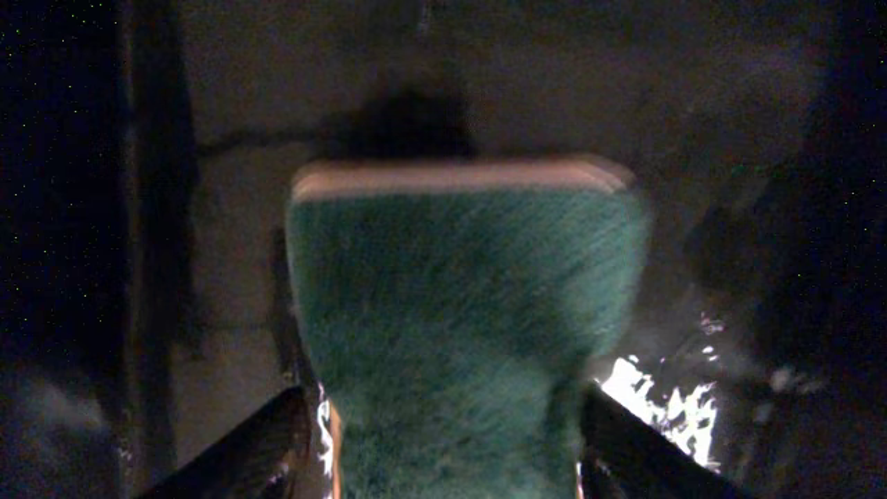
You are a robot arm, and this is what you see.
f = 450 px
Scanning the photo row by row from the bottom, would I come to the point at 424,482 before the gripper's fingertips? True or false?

True

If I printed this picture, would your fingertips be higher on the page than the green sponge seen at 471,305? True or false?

False

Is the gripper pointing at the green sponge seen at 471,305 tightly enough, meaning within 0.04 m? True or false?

True

